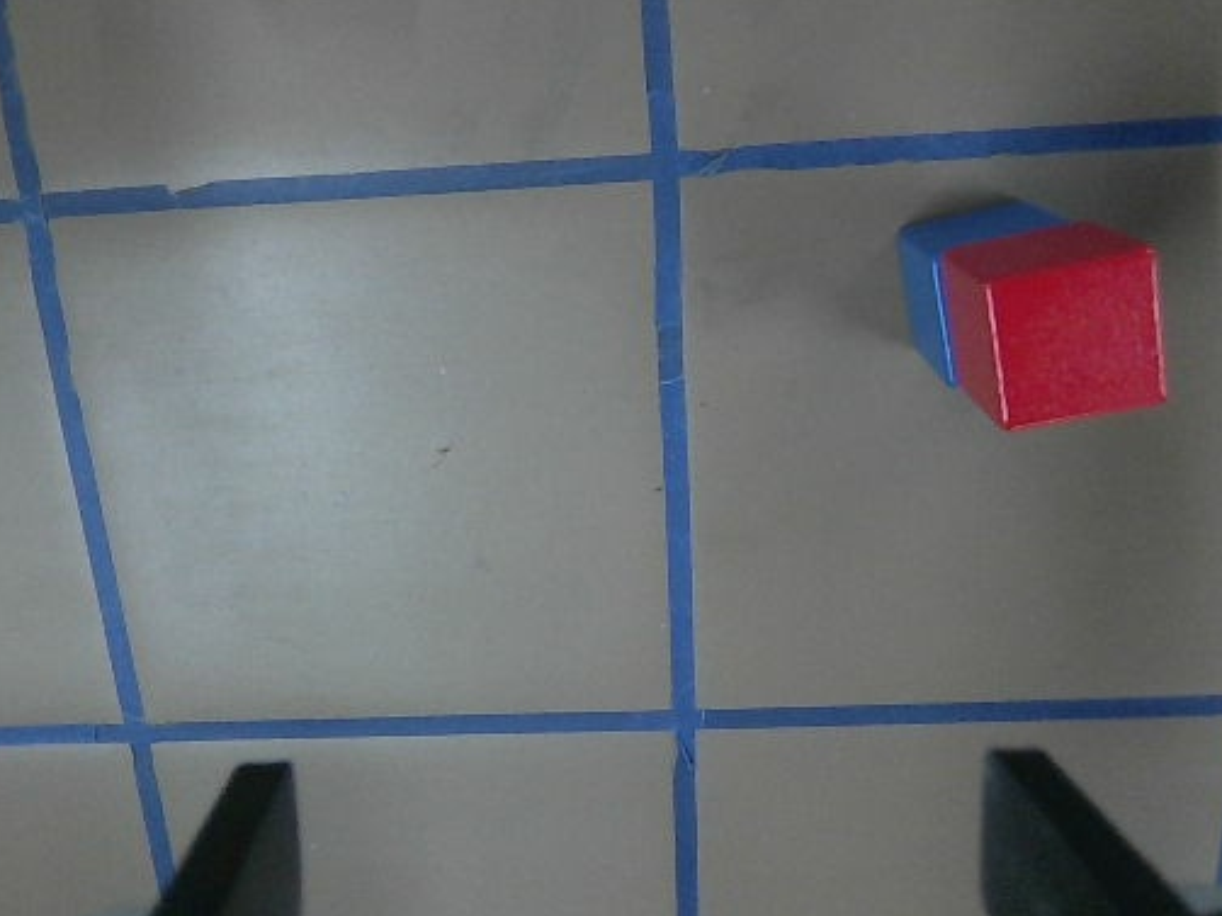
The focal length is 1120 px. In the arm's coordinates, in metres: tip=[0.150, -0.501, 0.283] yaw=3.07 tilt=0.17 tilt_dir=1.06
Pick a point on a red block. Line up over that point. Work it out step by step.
Red block: at (1055, 307)
Spot straight below the gripper: (634, 342)
Error right in the image ≈ 0.124 m
Error up in the image ≈ 0.031 m
Image right, in the arm's axes = (cos(yaw), sin(yaw)) = (cos(3.07), sin(3.07)) = (-0.997, 0.072)
Image up, in the arm's axes = (-sin(yaw), cos(yaw)) = (-0.072, -0.997)
Move = error right × image right + error up × image up = 0.124 × (-0.997, 0.072) + 0.031 × (-0.072, -0.997) = (-0.126, -0.022) m
Goal = tip + move = (0.150, -0.501) + (-0.126, -0.022) = (0.024, -0.523) m
Distance to move = √((-0.126)² + (-0.022)²) = 0.128 m
Lined up before the move (within 0.02 m)? 0.128 ≥ 0.02, so no
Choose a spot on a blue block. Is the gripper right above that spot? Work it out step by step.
Blue block: at (929, 239)
Spot straight below the gripper: (634, 342)
Error right in the image ≈ 0.104 m
Error up in the image ≈ 0.043 m
Image right, in the arm's axes = (cos(yaw), sin(yaw)) = (cos(3.07), sin(3.07)) = (-0.997, 0.072)
Image up, in the arm's axes = (-sin(yaw), cos(yaw)) = (-0.072, -0.997)
Move = error right × image right + error up × image up = 0.104 × (-0.997, 0.072) + 0.043 × (-0.072, -0.997) = (-0.107, -0.035) m
Goal = tip + move = (0.150, -0.501) + (-0.107, -0.035) = (0.043, -0.536) m
Distance to move = √((-0.107)² + (-0.035)²) = 0.113 m
Lined up (within 0.02 m)? 0.113 ≥ 0.02, so no
